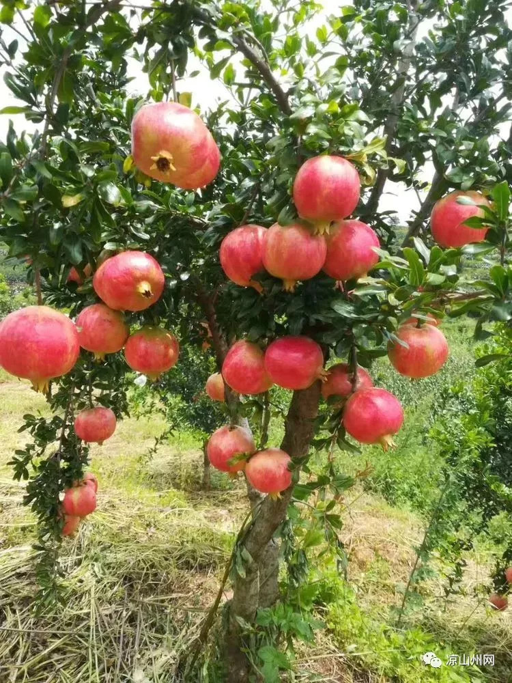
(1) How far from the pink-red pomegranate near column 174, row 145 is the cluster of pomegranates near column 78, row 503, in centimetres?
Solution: 89.4 centimetres
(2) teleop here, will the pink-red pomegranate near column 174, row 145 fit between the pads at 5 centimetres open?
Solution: no
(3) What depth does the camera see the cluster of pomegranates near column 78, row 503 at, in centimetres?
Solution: 129.8 centimetres
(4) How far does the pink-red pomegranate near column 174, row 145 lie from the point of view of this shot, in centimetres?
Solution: 69.7 centimetres
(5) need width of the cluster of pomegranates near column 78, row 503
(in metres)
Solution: 0.073 metres
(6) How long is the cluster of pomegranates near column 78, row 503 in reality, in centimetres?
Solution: 15.5 centimetres
